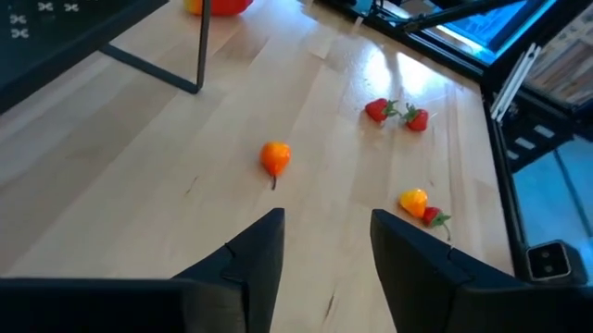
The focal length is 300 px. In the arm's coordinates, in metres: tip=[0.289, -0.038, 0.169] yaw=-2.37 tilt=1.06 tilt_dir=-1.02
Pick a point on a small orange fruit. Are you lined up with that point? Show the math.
Small orange fruit: at (274, 155)
Spot straight below the gripper: (232, 320)
Offset right in the image: about 0.018 m
Offset up in the image: about 0.156 m
Image right, in the arm's axes = (cos(yaw), sin(yaw)) = (cos(-2.37), sin(-2.37)) = (-0.717, -0.697)
Image up, in the arm's axes = (-sin(yaw), cos(yaw)) = (0.697, -0.717)
Move = offset right * image right + offset up * image up = 0.018 * (-0.717, -0.697) + 0.156 * (0.697, -0.717) = (0.096, -0.124) m
Target = tip + move = (0.289, -0.038) + (0.096, -0.124) = (0.385, -0.162) m
Distance to move = sqrt(0.096^2 + (-0.124)^2) = 0.157 m
Lined up (within 0.02 m)? 0.157 >= 0.02, so no
